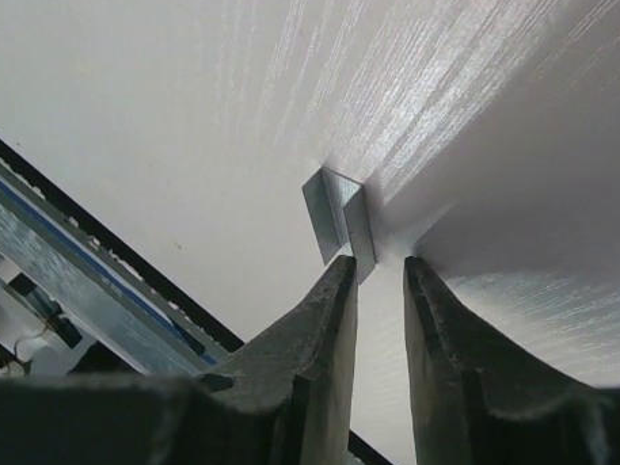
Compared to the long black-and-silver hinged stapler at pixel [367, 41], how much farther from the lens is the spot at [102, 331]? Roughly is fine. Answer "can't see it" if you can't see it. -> can't see it
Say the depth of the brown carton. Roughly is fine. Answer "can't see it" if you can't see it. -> can't see it
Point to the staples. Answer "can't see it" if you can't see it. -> [338, 213]
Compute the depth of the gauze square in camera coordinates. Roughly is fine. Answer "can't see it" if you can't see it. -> can't see it
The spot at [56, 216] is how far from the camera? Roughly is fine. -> ~0.41 metres
